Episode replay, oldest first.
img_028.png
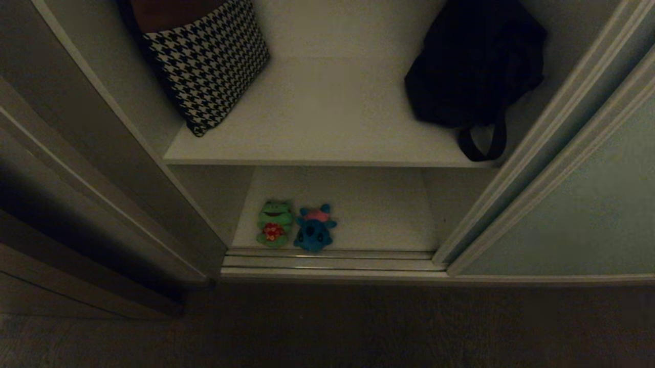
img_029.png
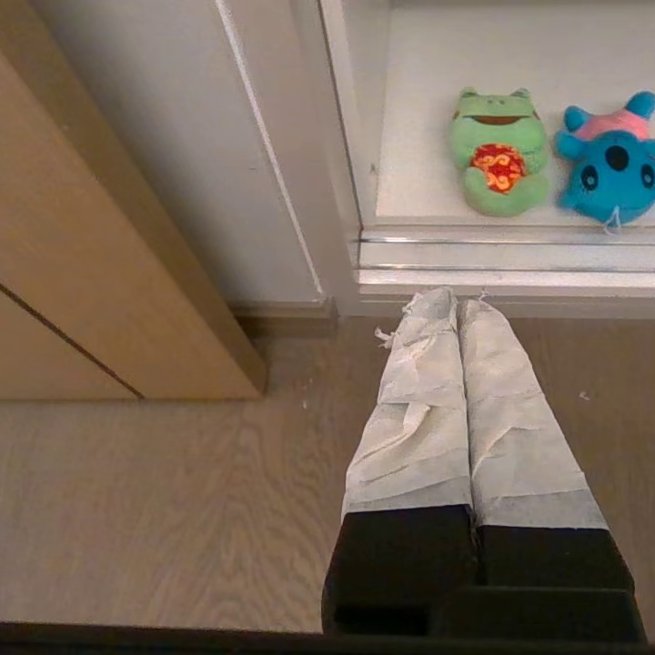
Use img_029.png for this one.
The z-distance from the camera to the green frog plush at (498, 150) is 74.6 centimetres.
